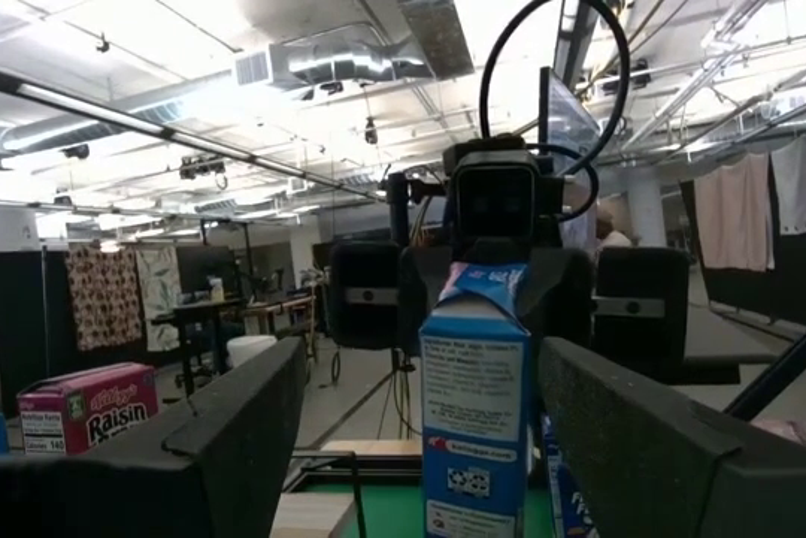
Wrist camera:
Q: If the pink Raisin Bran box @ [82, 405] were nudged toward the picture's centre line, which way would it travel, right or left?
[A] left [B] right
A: B
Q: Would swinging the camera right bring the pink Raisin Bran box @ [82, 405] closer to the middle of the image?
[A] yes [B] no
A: B
